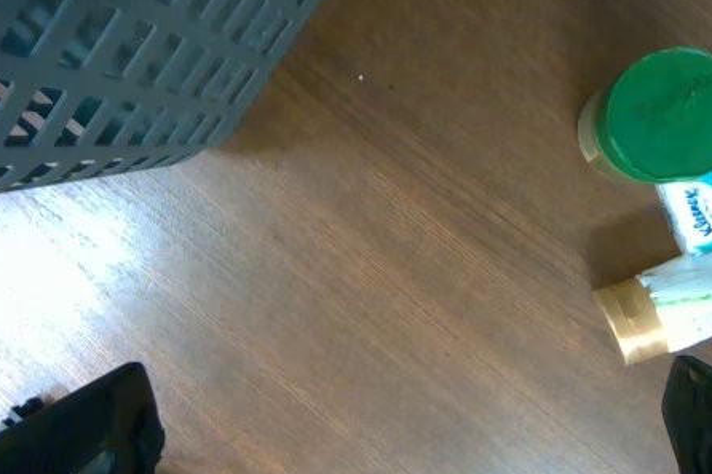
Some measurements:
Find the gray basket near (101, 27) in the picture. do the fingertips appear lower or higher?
lower
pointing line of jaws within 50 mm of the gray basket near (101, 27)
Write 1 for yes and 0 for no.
0
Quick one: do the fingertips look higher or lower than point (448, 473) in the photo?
higher
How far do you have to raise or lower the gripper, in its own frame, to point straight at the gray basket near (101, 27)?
49 mm up
